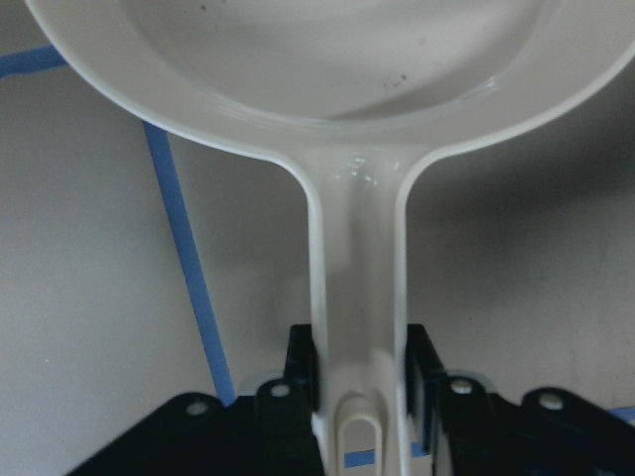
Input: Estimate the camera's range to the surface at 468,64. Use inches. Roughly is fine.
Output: 8 inches
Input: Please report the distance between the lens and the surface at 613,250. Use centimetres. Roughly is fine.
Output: 23 centimetres
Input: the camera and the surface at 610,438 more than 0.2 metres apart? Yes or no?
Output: no
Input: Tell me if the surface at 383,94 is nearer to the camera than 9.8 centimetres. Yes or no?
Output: no
